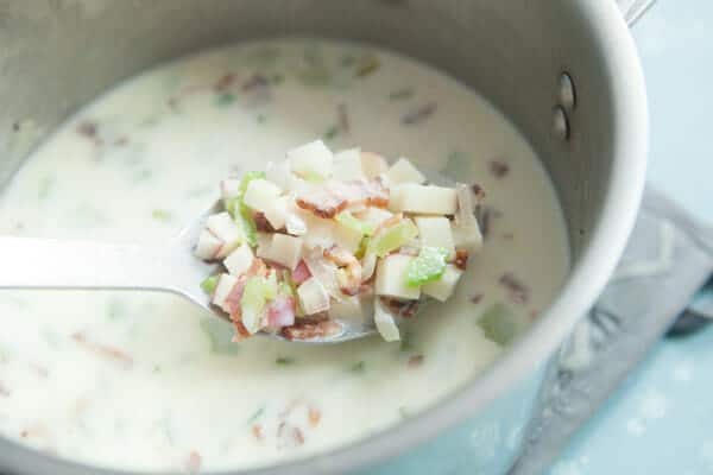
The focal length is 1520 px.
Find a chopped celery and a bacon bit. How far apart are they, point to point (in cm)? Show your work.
Chopped celery: at (256, 301), depth ≈ 38.9 cm
Bacon bit: at (342, 197), depth ≈ 39.8 cm
Gap across the image ≈ 3.5 cm
Depth gap = 39.8 - 38.9 = 0.9 cm
Straight-line distance = √(gap across the image² + depth gap²) = √(3.5² + 0.9²) = 3.6 cm
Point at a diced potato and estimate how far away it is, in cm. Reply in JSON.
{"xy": [423, 200], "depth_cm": 40.1}
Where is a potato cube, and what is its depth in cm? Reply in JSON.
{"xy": [311, 159], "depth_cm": 41.6}
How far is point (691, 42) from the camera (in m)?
0.515
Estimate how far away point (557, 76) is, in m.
0.421
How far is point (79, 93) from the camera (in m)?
0.478
